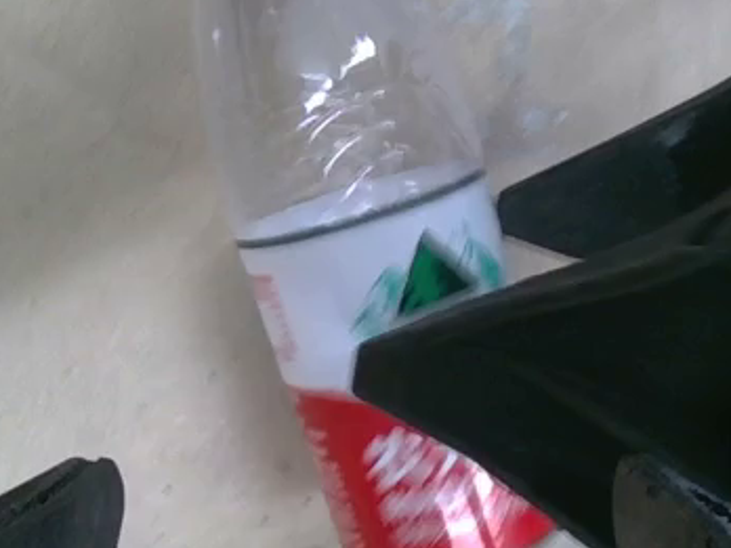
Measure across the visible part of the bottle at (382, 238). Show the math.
True size ≈ 5.8 cm
Edges: (248, 275), (493, 208)
Apparent size = sqrt((493 - 248)^2 + (275 - 208)^2) = 254 px
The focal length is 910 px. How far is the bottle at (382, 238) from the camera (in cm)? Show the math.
Distance from the camera = focal length * true size / apparent size = 910 * 5.8 / 254 = 20.8 cm
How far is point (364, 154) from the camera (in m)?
0.20
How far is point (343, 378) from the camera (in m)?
0.20
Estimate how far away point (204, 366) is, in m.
0.25
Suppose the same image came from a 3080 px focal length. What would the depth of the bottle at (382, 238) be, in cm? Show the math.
Distance from the camera = focal length * true size / apparent size = 3080 * 5.8 / 254 = 70.3 cm
